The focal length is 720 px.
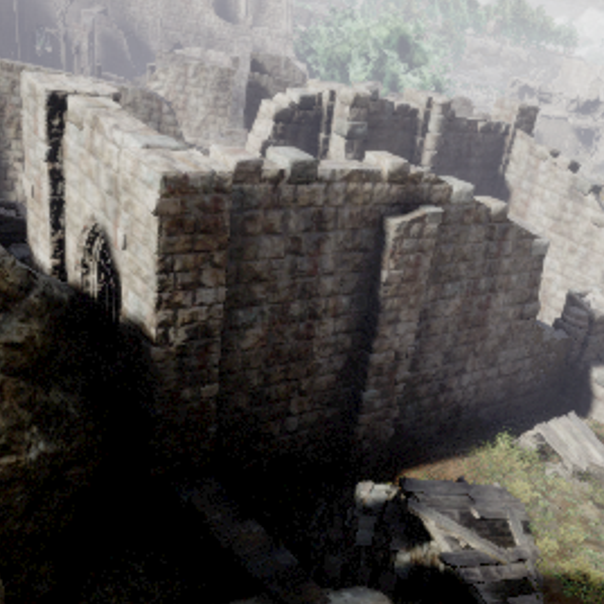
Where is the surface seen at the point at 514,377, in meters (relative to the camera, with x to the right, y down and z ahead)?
(6.49, 2.27, 21.11)

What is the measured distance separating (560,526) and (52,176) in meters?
13.5

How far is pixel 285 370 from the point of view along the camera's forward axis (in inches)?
624

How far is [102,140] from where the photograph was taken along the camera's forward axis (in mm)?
14736

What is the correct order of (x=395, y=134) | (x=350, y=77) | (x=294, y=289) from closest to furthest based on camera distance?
(x=294, y=289), (x=395, y=134), (x=350, y=77)

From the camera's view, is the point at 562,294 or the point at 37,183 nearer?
the point at 37,183

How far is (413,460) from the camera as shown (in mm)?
18826

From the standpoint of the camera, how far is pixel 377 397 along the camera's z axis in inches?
676

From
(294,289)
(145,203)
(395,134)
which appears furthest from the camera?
(395,134)

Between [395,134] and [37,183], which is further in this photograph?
[395,134]

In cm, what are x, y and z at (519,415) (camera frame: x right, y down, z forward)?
(698, 361, 2205)

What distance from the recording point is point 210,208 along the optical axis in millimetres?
13044

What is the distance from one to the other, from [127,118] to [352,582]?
9809mm

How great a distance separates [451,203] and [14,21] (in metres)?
82.4

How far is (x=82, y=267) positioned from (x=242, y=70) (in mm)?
27399

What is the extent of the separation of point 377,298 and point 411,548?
18.0 ft

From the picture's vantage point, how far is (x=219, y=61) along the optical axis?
7253 centimetres

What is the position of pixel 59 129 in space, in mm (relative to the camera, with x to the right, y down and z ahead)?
(-4476, -3134, 16192)

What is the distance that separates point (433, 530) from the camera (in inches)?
547

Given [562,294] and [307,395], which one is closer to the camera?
[307,395]

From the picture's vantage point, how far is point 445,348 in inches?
733

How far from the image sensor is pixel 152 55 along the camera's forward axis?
296 ft

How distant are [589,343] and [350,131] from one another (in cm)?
1029
